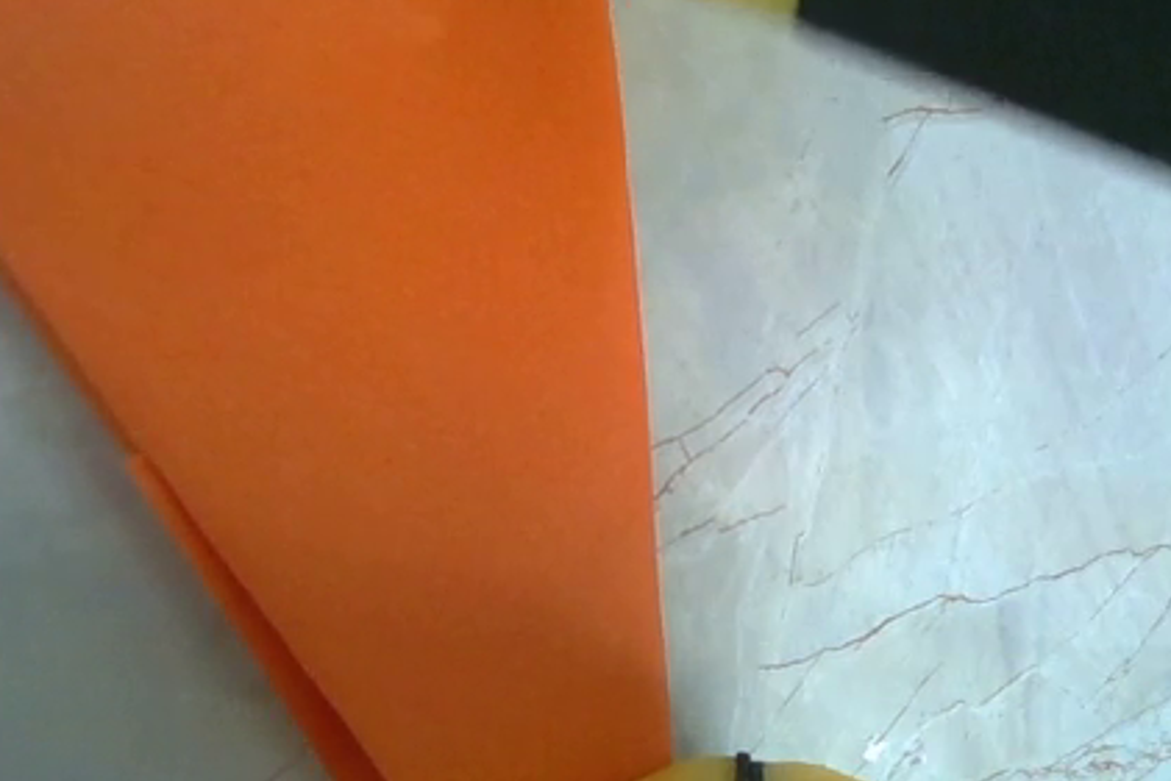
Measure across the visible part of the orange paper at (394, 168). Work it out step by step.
Physical span ≈ 4.1 cm
Endpoints: (84, 380), (608, 22)
Span in the image = √((608 - 84)² + (380 - 22)²) = 635 px
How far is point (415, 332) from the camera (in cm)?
7.1
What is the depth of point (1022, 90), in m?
0.039
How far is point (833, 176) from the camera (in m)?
0.099
